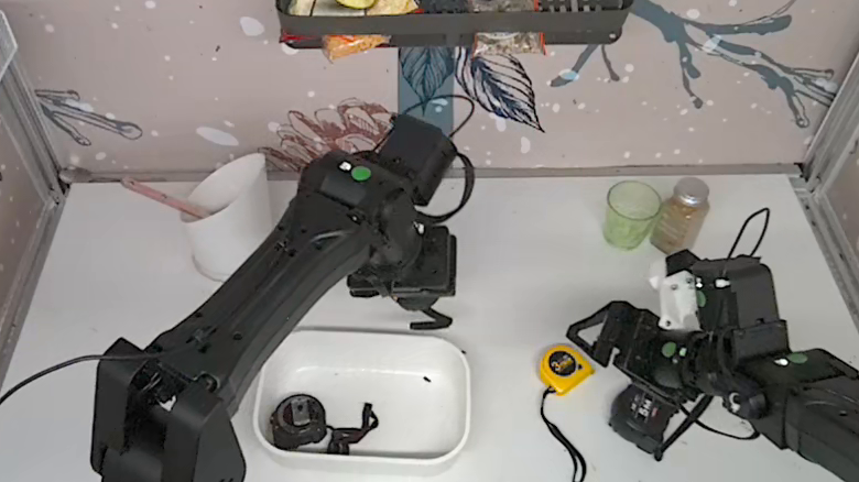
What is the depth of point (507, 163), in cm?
126.4
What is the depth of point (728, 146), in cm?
125.0
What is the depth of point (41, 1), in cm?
106.8
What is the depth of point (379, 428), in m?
0.954
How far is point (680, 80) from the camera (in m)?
1.196
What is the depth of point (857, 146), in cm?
119.0
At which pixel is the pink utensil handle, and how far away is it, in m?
(197, 210), 1.076 m
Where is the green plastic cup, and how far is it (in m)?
(632, 206), 1.150 m
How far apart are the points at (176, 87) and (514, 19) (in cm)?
51.8
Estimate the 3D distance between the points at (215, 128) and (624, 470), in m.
0.758
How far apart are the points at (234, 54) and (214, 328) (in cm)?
67.5
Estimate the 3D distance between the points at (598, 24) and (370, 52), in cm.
27.0
